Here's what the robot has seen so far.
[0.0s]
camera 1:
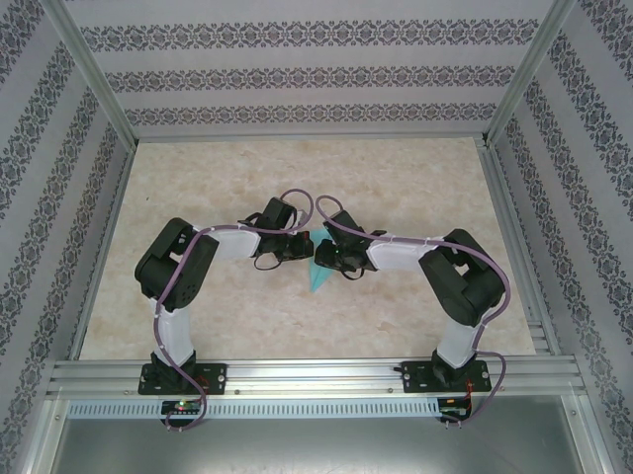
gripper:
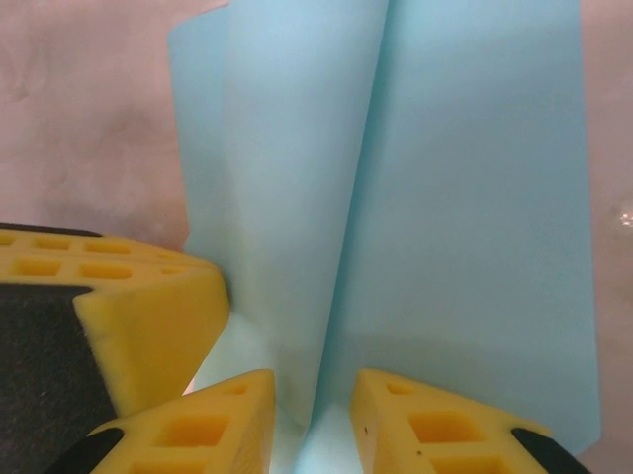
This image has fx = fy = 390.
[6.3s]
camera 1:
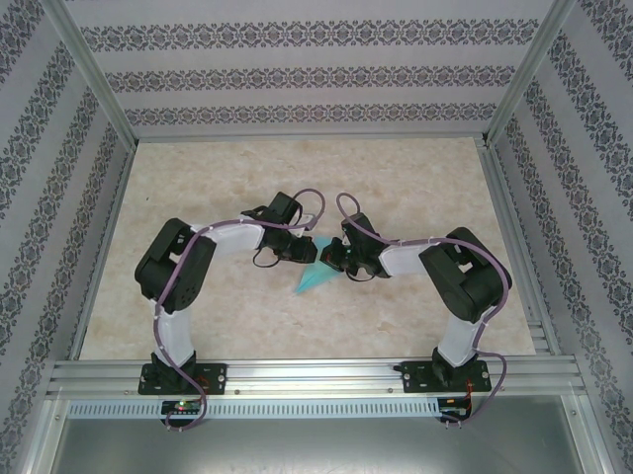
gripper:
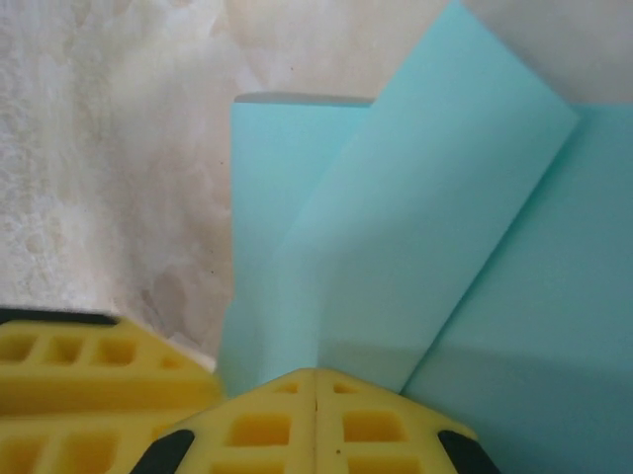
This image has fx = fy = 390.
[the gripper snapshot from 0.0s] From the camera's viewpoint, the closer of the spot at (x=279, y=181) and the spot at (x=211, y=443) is the spot at (x=211, y=443).
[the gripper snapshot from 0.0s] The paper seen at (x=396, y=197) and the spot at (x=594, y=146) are 1.4 inches apart.
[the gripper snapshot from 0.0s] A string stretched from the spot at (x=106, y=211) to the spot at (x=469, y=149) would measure 4.2 inches.
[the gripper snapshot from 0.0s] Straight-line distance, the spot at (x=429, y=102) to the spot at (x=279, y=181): 1.5 inches.
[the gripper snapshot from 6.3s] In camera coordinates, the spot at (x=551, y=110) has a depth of 2.0 inches.
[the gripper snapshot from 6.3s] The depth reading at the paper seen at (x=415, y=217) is 2.6 inches.
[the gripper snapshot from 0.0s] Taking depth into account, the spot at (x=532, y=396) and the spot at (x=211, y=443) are 2.4 inches apart.
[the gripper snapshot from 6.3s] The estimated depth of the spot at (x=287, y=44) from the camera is 3.1 inches.
